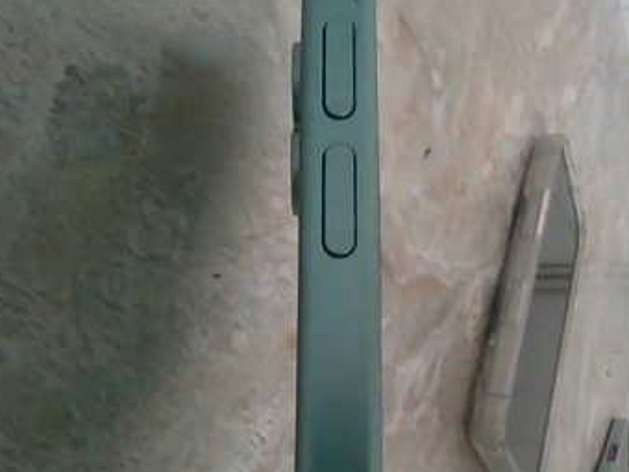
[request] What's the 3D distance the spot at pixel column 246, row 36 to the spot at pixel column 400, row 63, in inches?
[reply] 2.8 in
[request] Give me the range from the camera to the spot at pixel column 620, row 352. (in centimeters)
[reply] 52.6 cm
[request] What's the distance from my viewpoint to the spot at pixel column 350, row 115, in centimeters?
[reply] 7.3 cm
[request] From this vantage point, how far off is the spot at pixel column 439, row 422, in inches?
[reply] 9.3 in
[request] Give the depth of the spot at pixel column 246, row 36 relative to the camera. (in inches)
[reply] 6.0 in
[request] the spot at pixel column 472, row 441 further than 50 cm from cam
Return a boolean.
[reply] False
